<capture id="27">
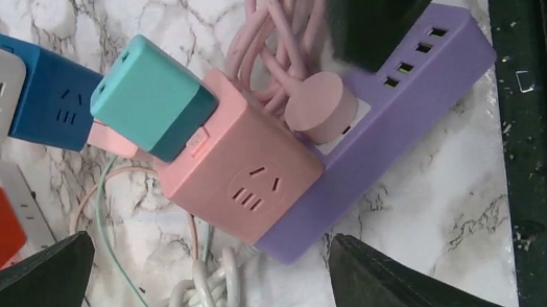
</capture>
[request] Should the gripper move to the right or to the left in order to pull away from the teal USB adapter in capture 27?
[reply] Right.
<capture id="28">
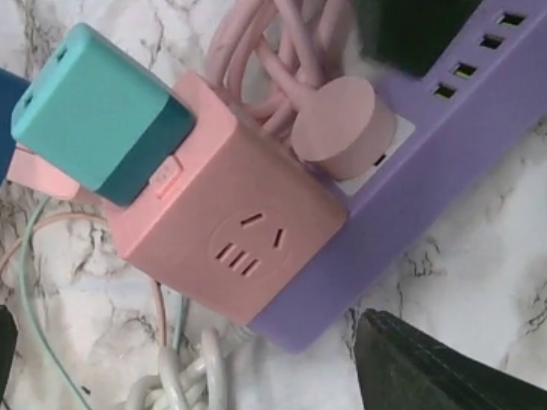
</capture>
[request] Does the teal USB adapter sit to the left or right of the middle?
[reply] Left.
